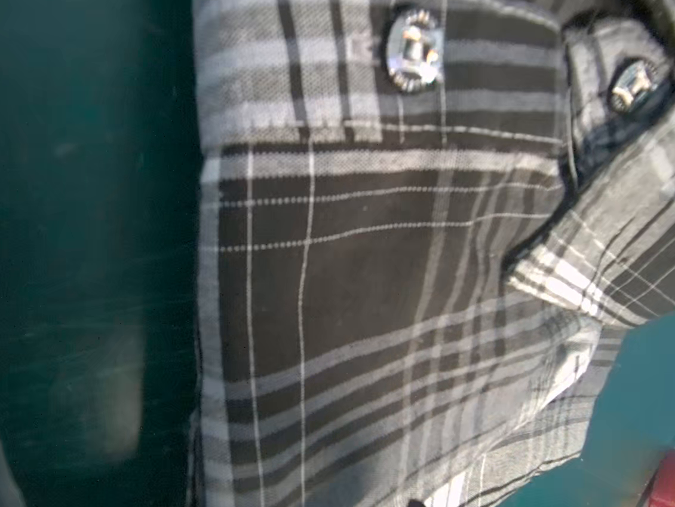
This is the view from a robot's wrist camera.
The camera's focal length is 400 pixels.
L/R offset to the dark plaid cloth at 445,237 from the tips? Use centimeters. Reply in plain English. The lateral move that lines the hand up with the dark plaid cloth at 445,237 is 3.8 cm right.
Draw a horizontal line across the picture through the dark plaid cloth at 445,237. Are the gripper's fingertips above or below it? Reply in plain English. The gripper's fingertips appear below the dark plaid cloth at 445,237 in the picture.
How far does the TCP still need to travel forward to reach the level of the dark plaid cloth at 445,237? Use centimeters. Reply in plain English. Ignoring sideways offset, the dark plaid cloth at 445,237 is ahead of the fingertips along the gripper's pointing direction by 2.9 cm.
